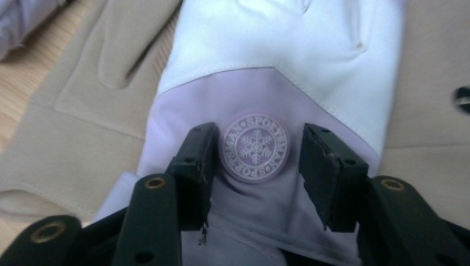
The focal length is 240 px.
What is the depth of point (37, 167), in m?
0.133
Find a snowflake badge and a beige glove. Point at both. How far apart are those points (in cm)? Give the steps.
Snowflake badge: at (255, 141), depth ≈ 9.8 cm
Beige glove: at (73, 146), depth ≈ 13.5 cm
Difference across the image ≈ 10.0 cm
Depth difference = 13.5 − 9.8 = 3.7 cm
Distance = √(difference across the image² + depth difference²) = √(10.0² + 3.7²) = 10.7 cm
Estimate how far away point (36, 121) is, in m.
0.143
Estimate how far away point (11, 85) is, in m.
0.152
